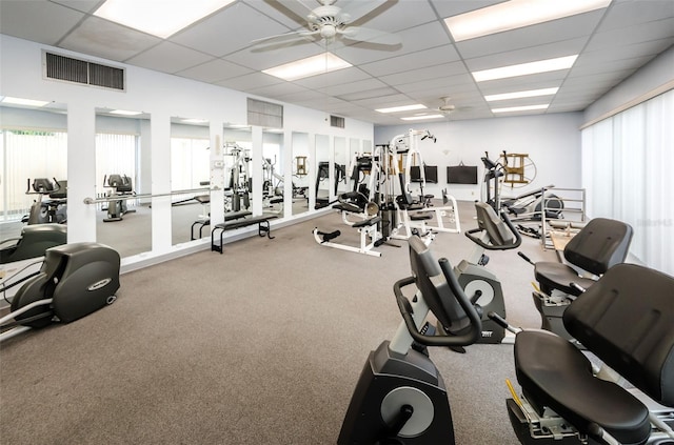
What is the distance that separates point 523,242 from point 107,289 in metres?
6.11

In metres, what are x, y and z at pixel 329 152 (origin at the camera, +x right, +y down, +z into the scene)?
(-0.21, -1.91, 8.38)

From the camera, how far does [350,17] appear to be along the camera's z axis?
2.36 meters

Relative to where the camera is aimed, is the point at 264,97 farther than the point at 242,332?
Yes

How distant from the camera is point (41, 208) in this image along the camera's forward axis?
4.21m

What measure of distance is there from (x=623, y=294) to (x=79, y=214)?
4.93 meters

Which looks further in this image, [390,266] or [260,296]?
[390,266]

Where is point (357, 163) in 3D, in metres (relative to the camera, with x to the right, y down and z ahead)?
(0.40, -1.15, 6.03)

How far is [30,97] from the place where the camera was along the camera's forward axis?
3.26 metres

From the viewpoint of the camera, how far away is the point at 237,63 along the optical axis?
409cm

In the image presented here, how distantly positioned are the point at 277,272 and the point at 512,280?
2942 mm

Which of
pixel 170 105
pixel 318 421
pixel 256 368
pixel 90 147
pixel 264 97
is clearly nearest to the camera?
pixel 318 421

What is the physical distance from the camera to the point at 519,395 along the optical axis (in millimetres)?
1772

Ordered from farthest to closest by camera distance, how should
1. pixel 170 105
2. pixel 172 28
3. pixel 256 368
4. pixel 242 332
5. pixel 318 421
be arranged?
pixel 170 105
pixel 172 28
pixel 242 332
pixel 256 368
pixel 318 421

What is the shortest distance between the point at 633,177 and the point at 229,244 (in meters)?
6.47

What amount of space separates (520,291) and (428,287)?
9.43 feet

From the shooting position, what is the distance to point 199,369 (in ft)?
7.02

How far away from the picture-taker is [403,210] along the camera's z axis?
562 centimetres

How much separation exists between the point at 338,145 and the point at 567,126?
250 inches

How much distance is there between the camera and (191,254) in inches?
195

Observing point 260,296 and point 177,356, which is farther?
point 260,296

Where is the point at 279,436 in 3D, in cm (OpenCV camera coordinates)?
(-30, 112, 162)

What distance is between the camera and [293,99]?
6414 millimetres
